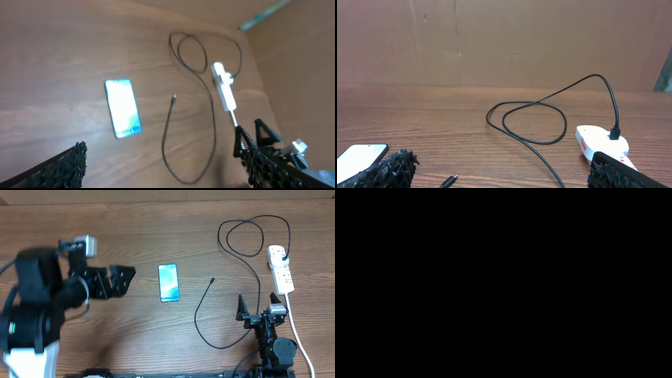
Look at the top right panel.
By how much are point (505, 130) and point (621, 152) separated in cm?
21.4

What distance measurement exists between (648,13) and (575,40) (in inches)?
8.30

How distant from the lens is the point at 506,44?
0.58 metres

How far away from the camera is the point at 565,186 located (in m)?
0.29

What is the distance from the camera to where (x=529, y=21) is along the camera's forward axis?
55.2 cm

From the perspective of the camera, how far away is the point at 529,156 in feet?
1.14

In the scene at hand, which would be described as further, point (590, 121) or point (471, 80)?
point (471, 80)

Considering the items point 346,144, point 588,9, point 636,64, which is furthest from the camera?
point 636,64

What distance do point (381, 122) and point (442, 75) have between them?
255 millimetres

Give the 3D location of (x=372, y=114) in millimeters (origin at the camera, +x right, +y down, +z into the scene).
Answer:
(-353, 55, 477)

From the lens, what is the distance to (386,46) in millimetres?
608

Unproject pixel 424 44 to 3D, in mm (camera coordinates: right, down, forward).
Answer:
(-264, -165, 598)

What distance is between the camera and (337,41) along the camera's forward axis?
610 mm

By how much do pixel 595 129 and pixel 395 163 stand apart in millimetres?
385

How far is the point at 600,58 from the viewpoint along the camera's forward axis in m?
0.59

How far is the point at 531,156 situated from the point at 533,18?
1.335ft

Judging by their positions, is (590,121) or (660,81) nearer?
(590,121)

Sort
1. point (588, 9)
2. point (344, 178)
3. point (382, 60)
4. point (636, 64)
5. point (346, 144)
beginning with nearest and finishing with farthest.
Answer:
point (344, 178) → point (346, 144) → point (588, 9) → point (636, 64) → point (382, 60)

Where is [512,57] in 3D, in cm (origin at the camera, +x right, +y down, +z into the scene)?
(2.7, -12.4, 60.0)

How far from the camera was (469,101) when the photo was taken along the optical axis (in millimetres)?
549

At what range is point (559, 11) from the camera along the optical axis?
53.5cm

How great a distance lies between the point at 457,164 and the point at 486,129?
0.12 m

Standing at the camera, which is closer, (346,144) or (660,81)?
(346,144)
